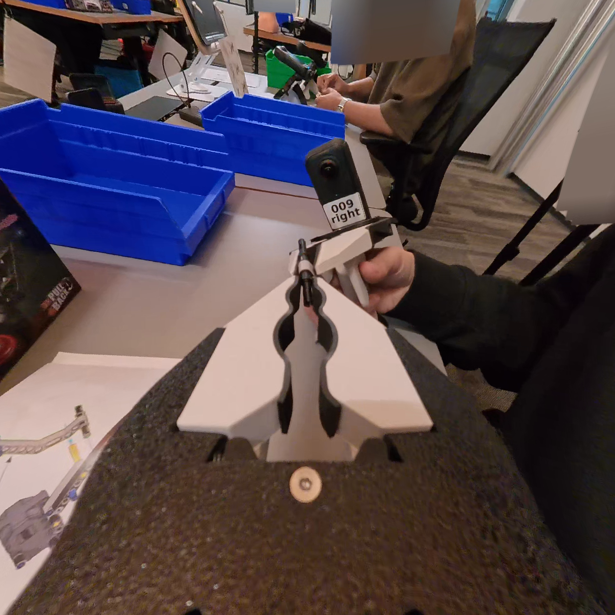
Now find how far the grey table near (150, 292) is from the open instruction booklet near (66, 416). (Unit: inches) Approximately 6.2 in.
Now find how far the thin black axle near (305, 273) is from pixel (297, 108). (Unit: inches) Approximately 26.2 in.
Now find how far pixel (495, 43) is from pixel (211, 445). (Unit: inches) Approximately 53.7 in.
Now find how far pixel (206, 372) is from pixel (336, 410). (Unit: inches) Approximately 1.6 in.
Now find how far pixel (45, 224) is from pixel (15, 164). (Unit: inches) Approximately 6.0 in.
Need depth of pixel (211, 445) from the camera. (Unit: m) Approximately 0.060 m.
